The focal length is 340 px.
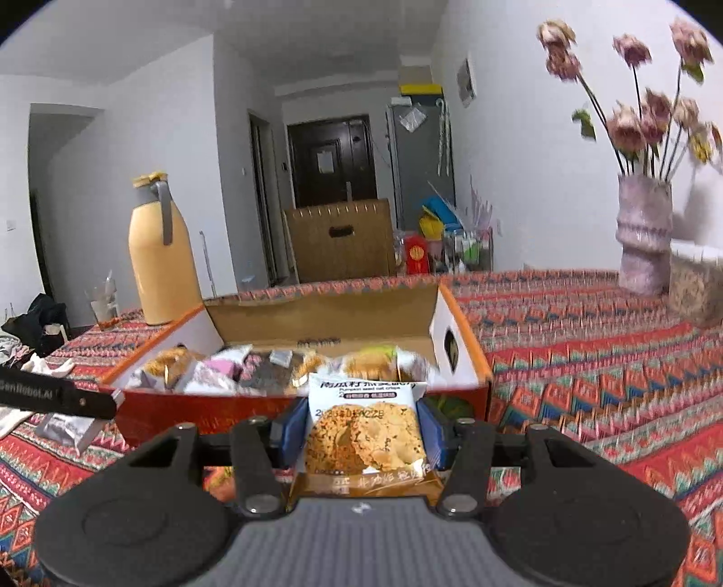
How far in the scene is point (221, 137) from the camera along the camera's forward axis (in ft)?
7.881

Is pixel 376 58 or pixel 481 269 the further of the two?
pixel 376 58

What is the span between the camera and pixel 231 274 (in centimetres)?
275.4

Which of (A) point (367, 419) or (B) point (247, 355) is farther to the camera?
(B) point (247, 355)

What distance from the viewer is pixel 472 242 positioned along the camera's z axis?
1858 mm

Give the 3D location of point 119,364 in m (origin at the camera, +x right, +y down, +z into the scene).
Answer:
(-0.237, 0.038, 0.266)

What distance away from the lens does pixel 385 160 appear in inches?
171.12

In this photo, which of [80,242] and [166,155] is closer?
[166,155]

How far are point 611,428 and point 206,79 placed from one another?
129.11 inches

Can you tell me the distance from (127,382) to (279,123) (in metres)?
4.771

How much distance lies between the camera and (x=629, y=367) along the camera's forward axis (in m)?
0.291

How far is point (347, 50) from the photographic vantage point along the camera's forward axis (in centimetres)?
291.2

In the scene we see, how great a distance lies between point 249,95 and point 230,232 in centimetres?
171.6

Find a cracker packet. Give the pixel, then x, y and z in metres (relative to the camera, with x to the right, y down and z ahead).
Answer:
[366, 434], at (0.002, 0.041, 0.122)

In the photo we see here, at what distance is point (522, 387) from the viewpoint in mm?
298

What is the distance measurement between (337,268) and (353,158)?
382.2cm

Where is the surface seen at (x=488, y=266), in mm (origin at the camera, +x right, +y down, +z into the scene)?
(801, -379, 2024)

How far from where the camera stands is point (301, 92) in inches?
151.62
